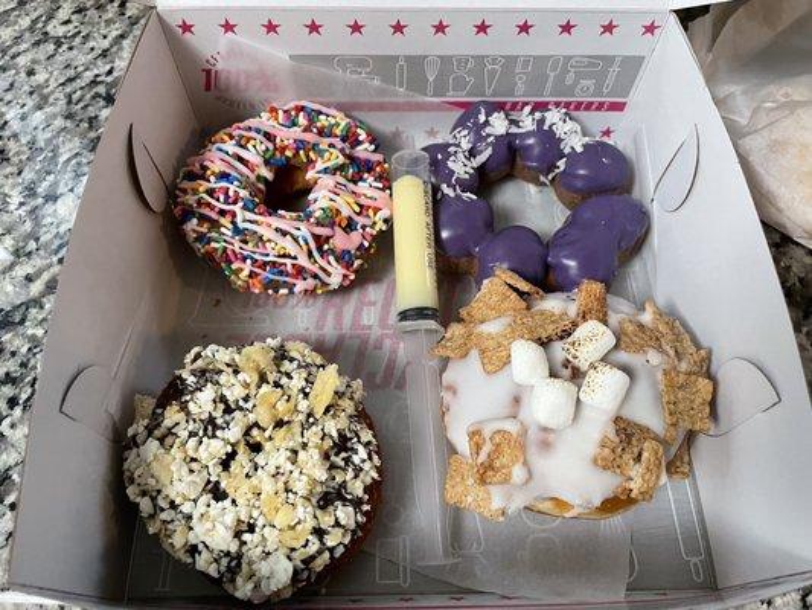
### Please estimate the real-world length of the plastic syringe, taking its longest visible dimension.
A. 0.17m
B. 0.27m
A

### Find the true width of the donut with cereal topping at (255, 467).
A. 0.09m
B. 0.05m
A

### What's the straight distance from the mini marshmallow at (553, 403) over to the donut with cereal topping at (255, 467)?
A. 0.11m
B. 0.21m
A

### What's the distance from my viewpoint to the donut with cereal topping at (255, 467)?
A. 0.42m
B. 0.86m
A

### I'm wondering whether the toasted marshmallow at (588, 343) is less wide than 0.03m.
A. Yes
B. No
A

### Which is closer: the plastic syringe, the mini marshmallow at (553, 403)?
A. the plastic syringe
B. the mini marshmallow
B

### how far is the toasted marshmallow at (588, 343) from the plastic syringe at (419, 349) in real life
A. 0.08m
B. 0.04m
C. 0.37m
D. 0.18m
A

